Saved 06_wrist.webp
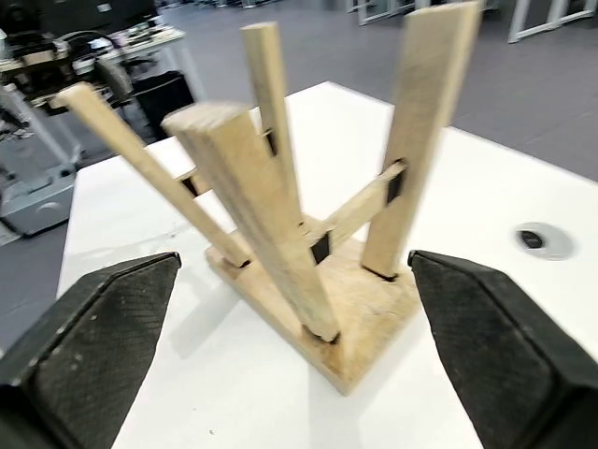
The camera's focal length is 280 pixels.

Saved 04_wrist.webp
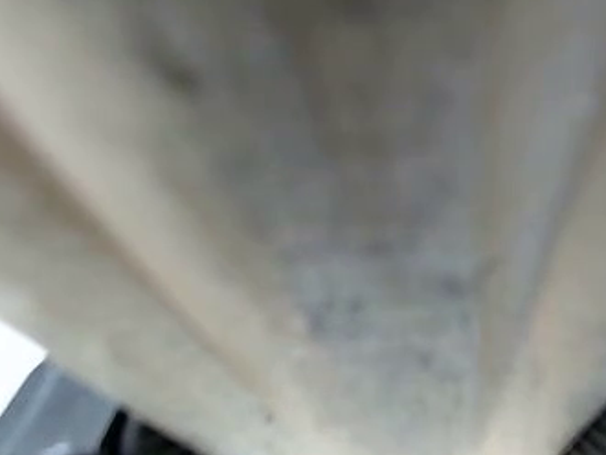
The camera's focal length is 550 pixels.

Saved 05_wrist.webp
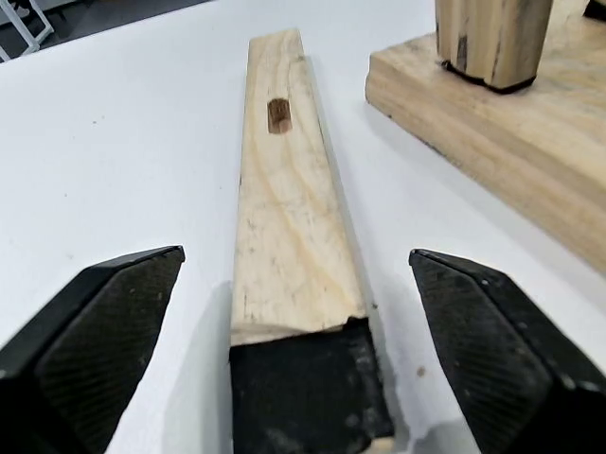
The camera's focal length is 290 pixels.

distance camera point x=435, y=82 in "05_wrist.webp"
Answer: Approx. 0.134 m
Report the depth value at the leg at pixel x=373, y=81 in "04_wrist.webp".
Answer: Approx. 0.036 m
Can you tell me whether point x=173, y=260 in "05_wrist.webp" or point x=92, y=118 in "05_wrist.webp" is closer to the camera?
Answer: Point x=173, y=260 in "05_wrist.webp"
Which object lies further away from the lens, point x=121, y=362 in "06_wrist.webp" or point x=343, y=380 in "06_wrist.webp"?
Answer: Point x=343, y=380 in "06_wrist.webp"
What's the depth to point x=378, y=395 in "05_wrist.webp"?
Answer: Approx. 0.067 m
